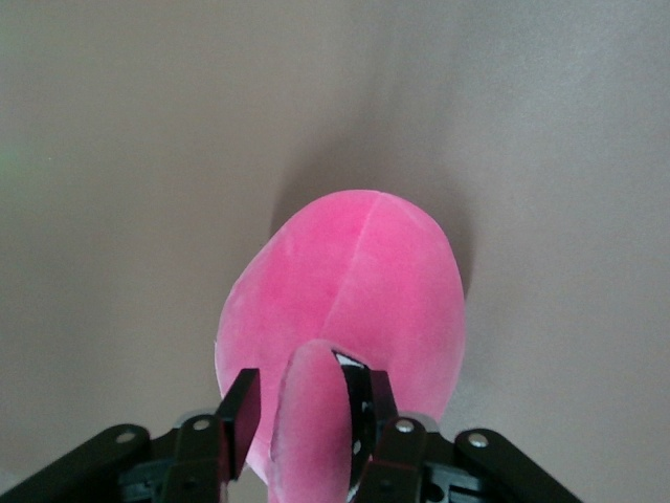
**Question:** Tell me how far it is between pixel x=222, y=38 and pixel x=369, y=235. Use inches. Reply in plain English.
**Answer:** 7.6 inches

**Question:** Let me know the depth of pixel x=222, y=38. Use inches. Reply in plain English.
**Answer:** Somewhere near 11.3 inches.

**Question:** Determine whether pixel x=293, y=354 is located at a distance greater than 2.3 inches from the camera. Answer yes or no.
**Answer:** Yes.

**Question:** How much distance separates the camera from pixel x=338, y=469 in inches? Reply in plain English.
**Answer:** Somewhere near 5.2 inches.

